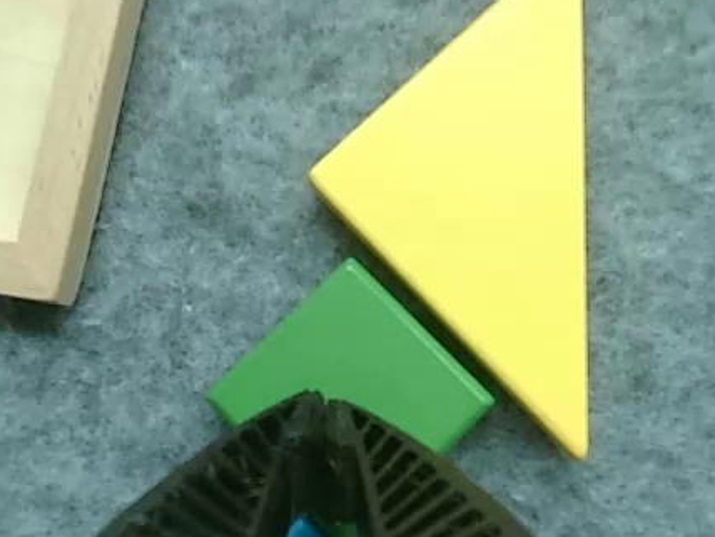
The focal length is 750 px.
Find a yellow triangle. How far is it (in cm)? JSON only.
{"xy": [461, 179], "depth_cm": 13.1}
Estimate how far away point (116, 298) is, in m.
0.141
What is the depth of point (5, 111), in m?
0.144
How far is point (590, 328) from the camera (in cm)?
13.6
